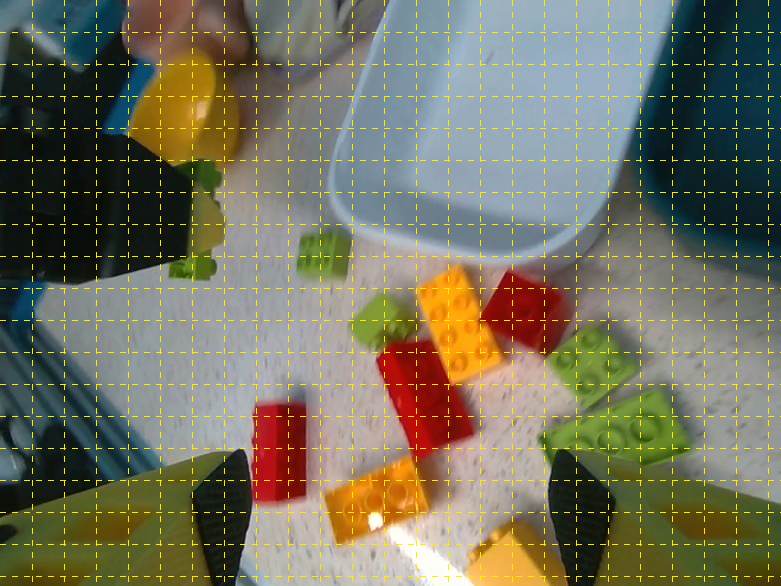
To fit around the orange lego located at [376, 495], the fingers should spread 3.0 centimeters.
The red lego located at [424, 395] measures 3.5 centimeters across.
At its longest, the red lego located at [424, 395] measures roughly 6.2 centimeters.
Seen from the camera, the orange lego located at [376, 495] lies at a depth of 27.2 centimeters.
